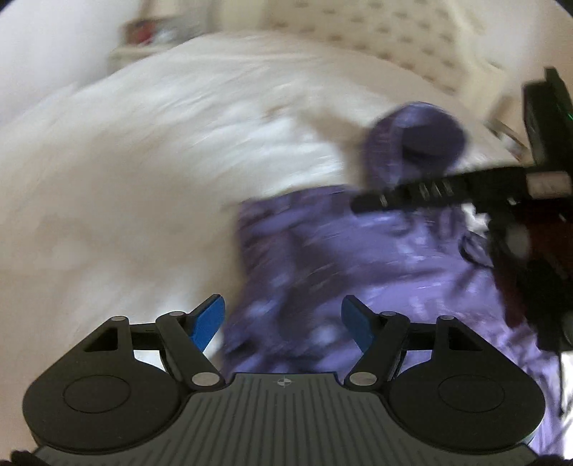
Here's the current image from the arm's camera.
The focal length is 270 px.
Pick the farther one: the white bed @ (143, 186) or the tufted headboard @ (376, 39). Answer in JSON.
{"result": "tufted headboard"}
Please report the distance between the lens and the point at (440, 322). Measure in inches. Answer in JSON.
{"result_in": 3.3}
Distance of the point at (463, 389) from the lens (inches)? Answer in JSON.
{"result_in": 1.9}
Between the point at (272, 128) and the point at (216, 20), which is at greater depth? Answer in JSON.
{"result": "point at (216, 20)"}
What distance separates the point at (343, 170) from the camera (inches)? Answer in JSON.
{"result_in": 14.1}
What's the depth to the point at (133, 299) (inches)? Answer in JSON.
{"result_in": 6.8}
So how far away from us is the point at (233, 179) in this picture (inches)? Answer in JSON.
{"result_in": 11.2}
